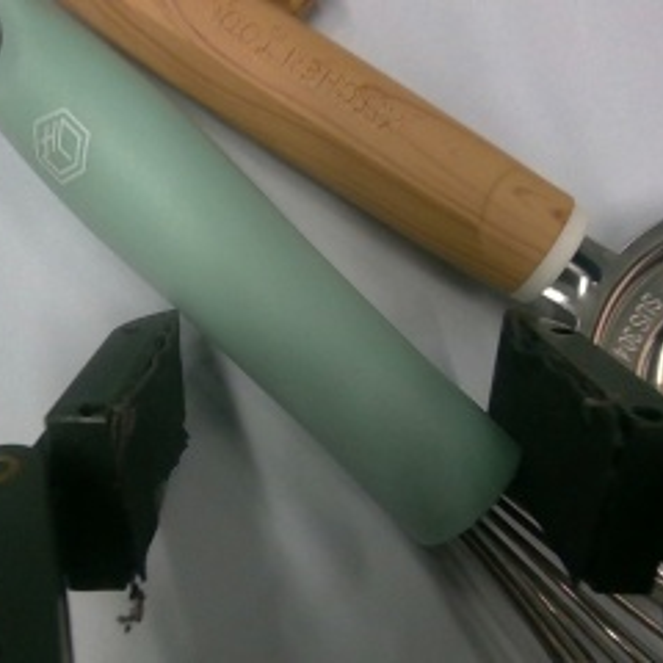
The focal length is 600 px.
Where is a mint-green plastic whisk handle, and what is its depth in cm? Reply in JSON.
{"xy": [233, 261], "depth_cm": 9.8}
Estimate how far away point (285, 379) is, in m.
0.100
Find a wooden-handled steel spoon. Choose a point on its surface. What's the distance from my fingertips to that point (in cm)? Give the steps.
Where the fingertips would meet: pixel (325, 366), depth ~ 11.2 cm
Wooden-handled steel spoon: pixel (357, 106), depth ~ 10.5 cm
Ahead = object depth - fingertip depth = 10.5 - 11.2 = -0.7 cm
Right of the fingertips ~ 0.5 cm
Down from the fingertips ~ -4.6 cm
Total distance = sqrt(ahead**2 + right**2 + down**2) = sqrt((-0.7)**2 + 0.5**2 + (-4.6)**2) = 4.7 cm
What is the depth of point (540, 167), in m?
0.127
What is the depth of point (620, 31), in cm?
13.4
